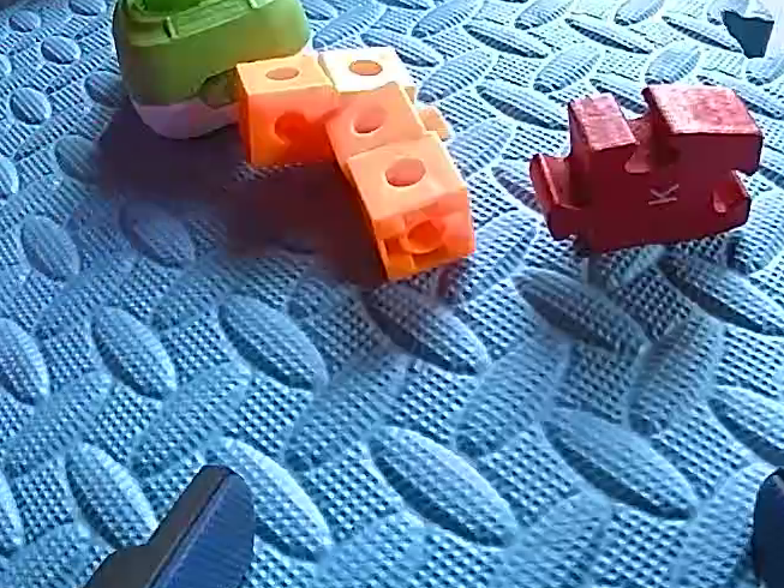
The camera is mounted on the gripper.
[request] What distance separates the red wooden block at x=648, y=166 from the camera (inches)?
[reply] 5.5
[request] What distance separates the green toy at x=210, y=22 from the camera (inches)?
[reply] 6.4
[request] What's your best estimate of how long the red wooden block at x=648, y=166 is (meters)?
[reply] 0.048
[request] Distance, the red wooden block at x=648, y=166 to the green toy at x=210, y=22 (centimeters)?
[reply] 11.0
